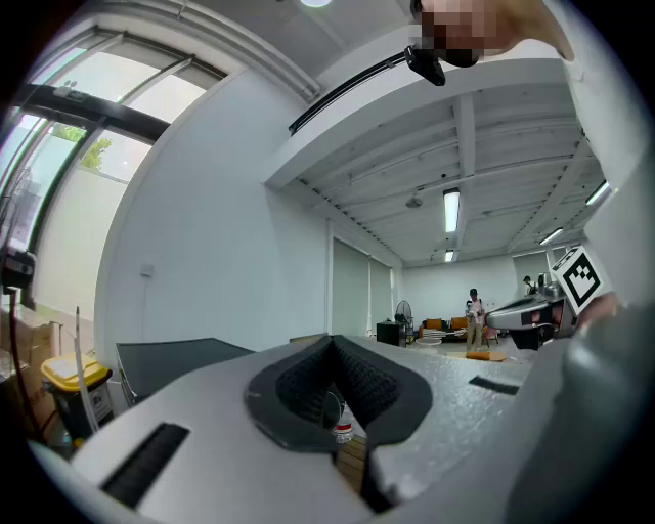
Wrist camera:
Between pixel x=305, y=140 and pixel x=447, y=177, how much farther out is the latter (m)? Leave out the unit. 0.43
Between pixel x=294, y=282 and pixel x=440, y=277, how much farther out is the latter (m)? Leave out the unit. 3.21
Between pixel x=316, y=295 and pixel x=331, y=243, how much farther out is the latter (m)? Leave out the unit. 0.40
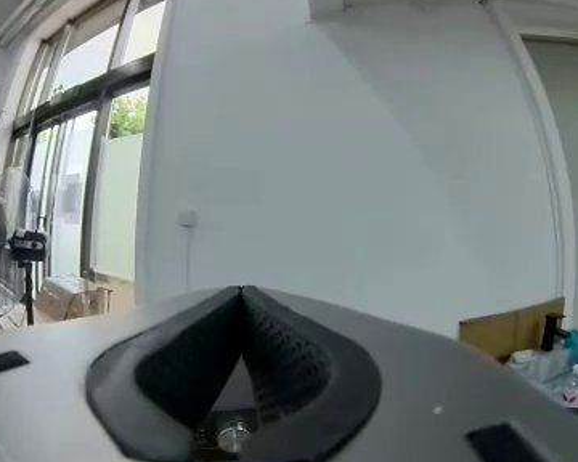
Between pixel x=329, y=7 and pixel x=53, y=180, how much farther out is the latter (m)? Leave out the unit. 0.96
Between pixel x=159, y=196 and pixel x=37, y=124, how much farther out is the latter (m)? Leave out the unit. 0.72
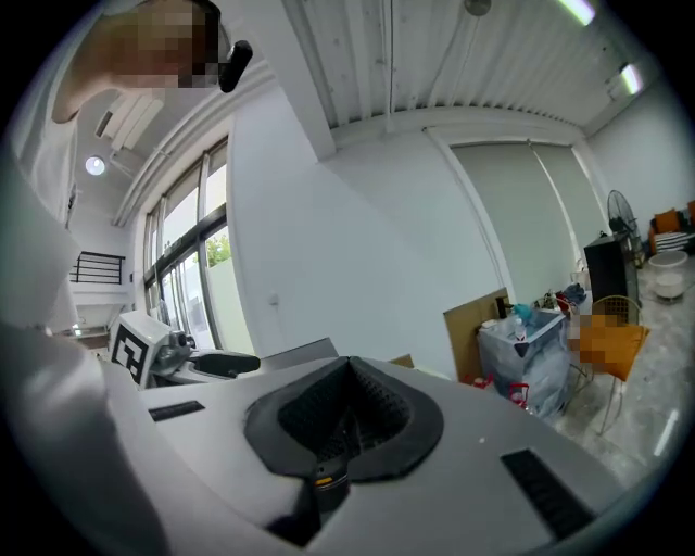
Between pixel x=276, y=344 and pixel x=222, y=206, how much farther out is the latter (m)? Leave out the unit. 0.52
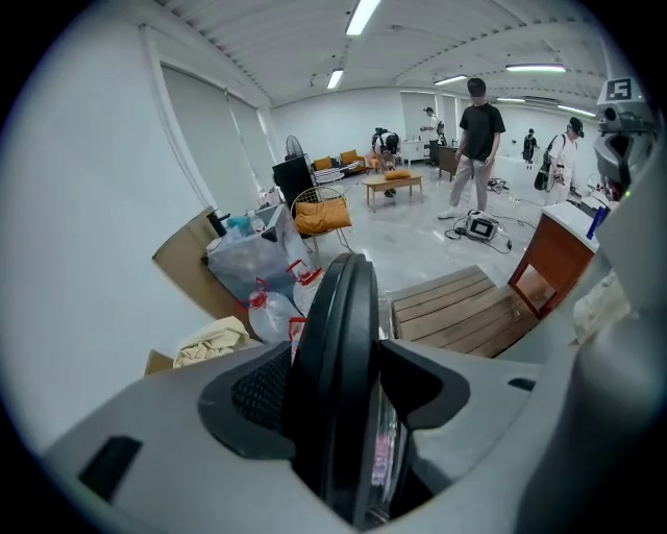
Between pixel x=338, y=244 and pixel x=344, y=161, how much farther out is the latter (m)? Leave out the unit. 2.60
